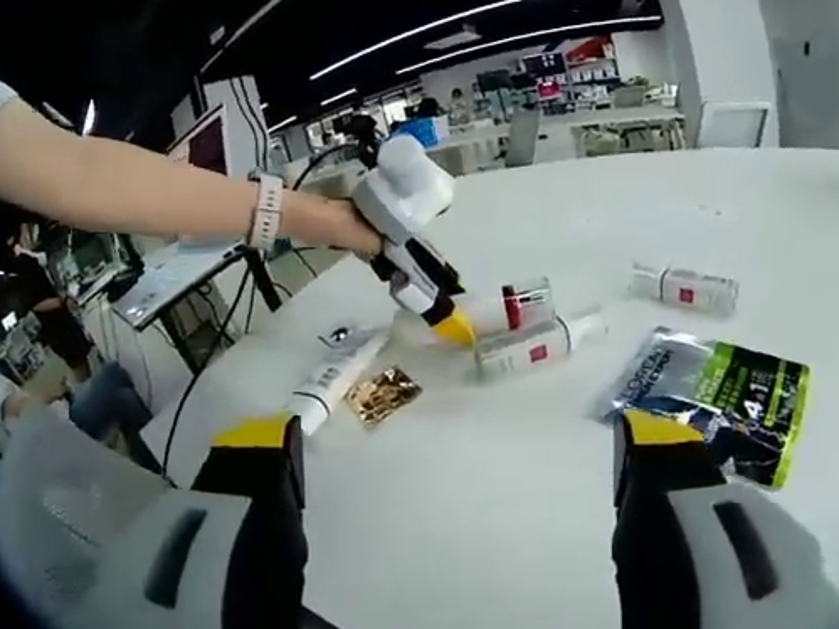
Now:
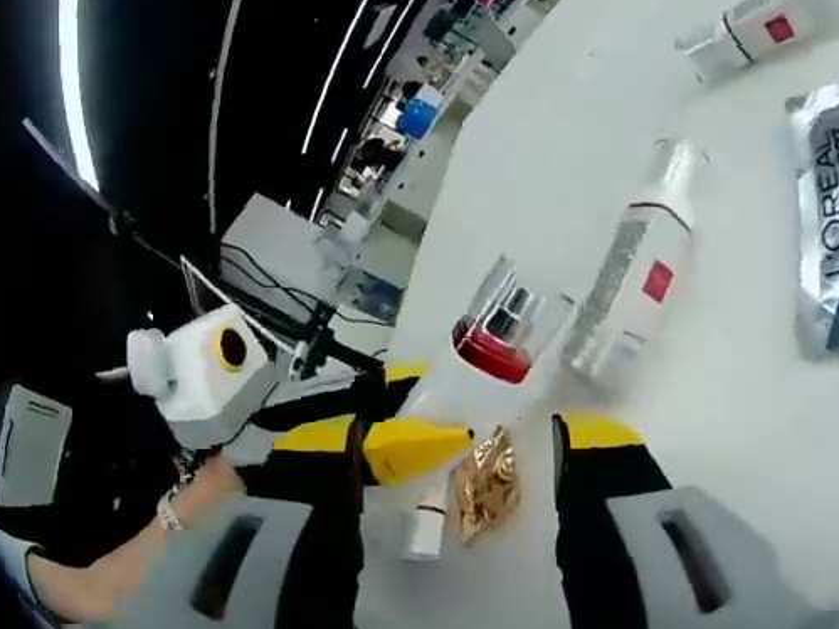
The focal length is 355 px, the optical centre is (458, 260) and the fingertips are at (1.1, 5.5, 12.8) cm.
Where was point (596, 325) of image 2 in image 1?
[500, 348]
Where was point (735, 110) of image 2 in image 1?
[634, 314]
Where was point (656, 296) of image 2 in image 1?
[532, 358]
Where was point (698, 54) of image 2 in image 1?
[639, 277]
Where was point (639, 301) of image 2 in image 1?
[524, 354]
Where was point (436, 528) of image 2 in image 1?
[315, 411]
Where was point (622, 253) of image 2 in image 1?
[534, 331]
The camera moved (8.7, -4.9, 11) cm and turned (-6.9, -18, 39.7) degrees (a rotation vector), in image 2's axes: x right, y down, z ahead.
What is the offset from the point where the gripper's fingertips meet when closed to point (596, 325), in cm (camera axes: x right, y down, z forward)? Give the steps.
Same point in image 1: (500, 348)
Lens distortion: small
Corrected for the turn = (500, 348) rotated by (6.9, 18, -39.7) degrees = (649, 223)
Parallax in y = 223 - 325 = -102 px
Pixels from centre = 223 - 260 = -37 px
Depth = (focal length * move down - pixels from centre * move ahead) / parallax = (355 * (-4.9) - (-37) * 11) / (-102) = (-1739.5 - (-407)) / (-102) = -1332.5 / (-102) = 13.1 cm
Right of the camera: about 5.4 cm
Down from the camera: about 2.6 cm
Offset = (right, down, depth) - fingertips = (5.4, 2.6, 13.1) - (1.1, 5.5, 12.8) = (4.3, -2.9, 0.3) cm
Between the fingers? no
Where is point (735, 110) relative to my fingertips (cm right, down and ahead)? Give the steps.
Same point in image 1: (634, 314)
Lens distortion: too large to triangulate
Depth: about 13.3 cm
Right of the camera: about 14.7 cm
Down from the camera: about -8.0 cm
Offset = (right, down, depth) - fingertips = (14.7, -8.0, 13.3) - (1.1, 5.5, 12.8) = (13.6, -13.5, 0.5) cm
Between the fingers? no
